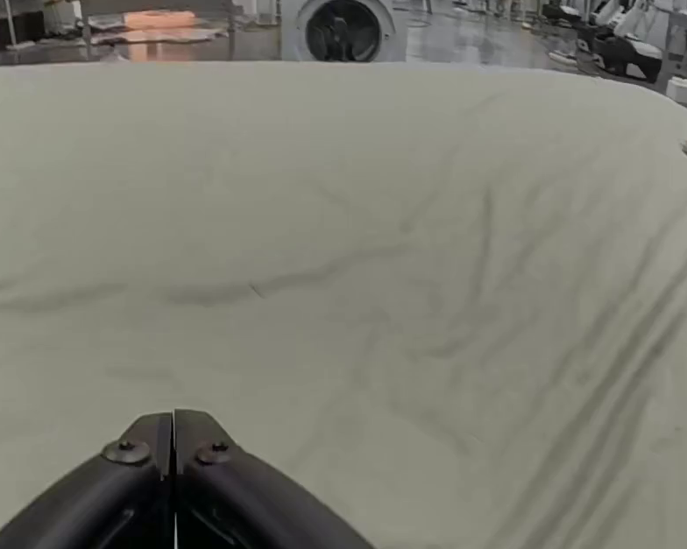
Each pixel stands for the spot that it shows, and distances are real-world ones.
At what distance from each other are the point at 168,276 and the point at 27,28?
6422 mm

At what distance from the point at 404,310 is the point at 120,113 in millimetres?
593

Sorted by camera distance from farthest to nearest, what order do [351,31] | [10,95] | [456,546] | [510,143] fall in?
[351,31] > [10,95] > [510,143] > [456,546]

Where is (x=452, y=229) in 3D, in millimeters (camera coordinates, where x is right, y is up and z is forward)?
(105, 40, 475)

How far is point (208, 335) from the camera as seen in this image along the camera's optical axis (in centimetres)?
33.3

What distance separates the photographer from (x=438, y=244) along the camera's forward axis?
1.480ft

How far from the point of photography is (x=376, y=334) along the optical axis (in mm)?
354

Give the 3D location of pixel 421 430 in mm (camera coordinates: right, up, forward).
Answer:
(49, -90, 288)

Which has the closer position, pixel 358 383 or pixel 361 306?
pixel 358 383

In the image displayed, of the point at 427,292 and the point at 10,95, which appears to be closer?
the point at 427,292

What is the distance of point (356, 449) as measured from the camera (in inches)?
10.77

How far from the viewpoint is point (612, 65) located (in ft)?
13.97

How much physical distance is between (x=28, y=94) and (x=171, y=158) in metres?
0.53

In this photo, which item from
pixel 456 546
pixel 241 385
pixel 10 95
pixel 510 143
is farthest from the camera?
pixel 10 95

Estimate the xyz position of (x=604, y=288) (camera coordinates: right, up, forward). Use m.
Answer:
(0.230, -0.018, 0.410)

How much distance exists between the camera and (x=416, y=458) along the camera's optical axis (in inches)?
10.71

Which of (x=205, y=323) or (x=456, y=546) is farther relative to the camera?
(x=205, y=323)

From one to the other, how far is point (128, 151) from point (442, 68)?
29.82 inches

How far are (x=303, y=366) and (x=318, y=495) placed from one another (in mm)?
94

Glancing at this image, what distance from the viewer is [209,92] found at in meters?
0.83

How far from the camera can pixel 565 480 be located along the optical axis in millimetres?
261

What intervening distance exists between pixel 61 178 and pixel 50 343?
29.1 centimetres

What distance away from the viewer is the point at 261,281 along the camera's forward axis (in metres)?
0.39
